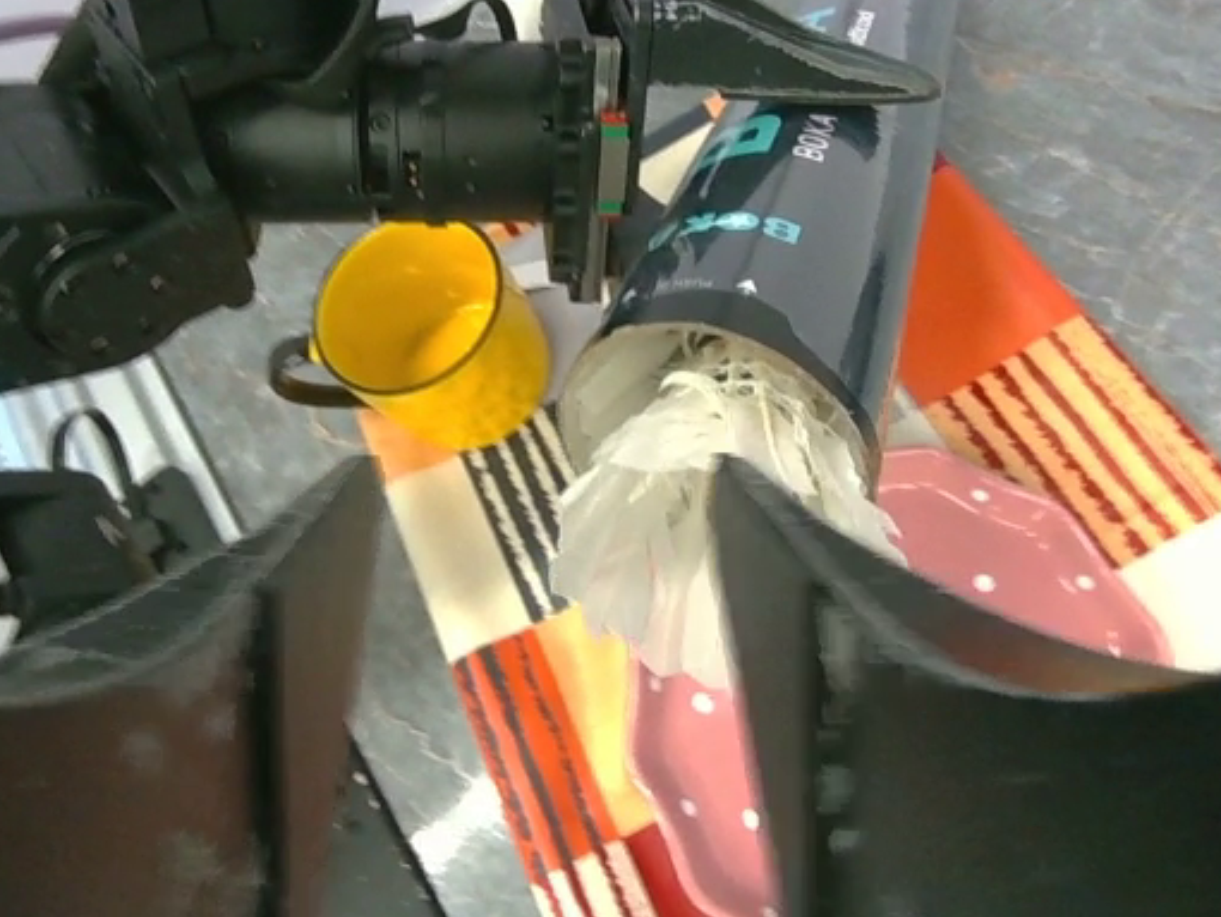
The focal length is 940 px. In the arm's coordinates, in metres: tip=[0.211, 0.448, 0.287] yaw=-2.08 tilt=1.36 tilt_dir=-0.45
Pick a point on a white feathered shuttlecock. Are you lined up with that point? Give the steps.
White feathered shuttlecock: at (654, 492)
Spot straight below the gripper: (737, 694)
Offset right in the image ≈ 0.007 m (measured in the arm's xy plane; from this camera angle, the point appears left of the landing spot)
Offset up in the image ≈ 0.016 m
Image right, in the arm's axes = (cos(yaw), sin(yaw)) = (cos(-2.08), sin(-2.08)) = (-0.487, -0.873)
Image up, in the arm's axes = (-sin(yaw), cos(yaw)) = (0.873, -0.487)
Move = offset right * image right + offset up * image up = 0.007 * (-0.487, -0.873) + 0.016 * (0.873, -0.487) = (0.011, -0.014) m
New position = tip + move = (0.211, 0.448) + (0.011, -0.014) = (0.222, 0.434) m
Distance to move = sqrt(0.011^2 + (-0.014)^2) = 0.018 m
Lined up (within 0.02 m)? 0.018 < 0.02, so yes
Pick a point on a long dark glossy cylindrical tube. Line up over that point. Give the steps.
Long dark glossy cylindrical tube: at (815, 180)
Spot straight below the gripper: (737, 694)
Offset right in the image ≈ 0.051 m
Offset up in the image ≈ 0.089 m
Image right, in the arm's axes = (cos(yaw), sin(yaw)) = (cos(-2.08), sin(-2.08)) = (-0.487, -0.873)
Image up, in the arm's axes = (-sin(yaw), cos(yaw)) = (0.873, -0.487)
Move = offset right * image right + offset up * image up = 0.051 * (-0.487, -0.873) + 0.089 * (0.873, -0.487) = (0.053, -0.088) m
New position = tip + move = (0.211, 0.448) + (0.053, -0.088) = (0.264, 0.360) m
Distance to move = sqrt(0.053^2 + (-0.088)^2) = 0.103 m
Lined up already (within 0.02 m)? 0.103 >= 0.02, so no
